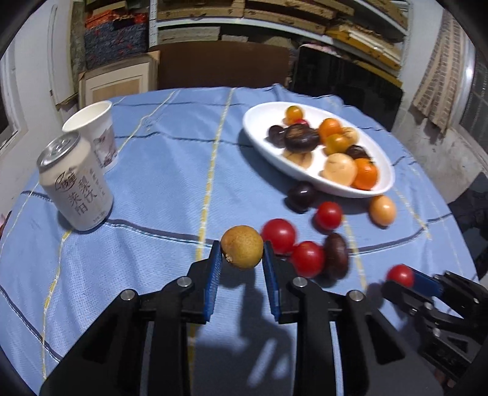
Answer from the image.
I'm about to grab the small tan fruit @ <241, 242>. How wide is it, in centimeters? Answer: 2.6 cm.
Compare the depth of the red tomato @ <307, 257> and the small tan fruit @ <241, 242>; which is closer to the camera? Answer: The small tan fruit.
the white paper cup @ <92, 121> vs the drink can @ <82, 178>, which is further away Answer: The white paper cup.
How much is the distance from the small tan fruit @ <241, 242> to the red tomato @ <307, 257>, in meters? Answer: 0.058 m.
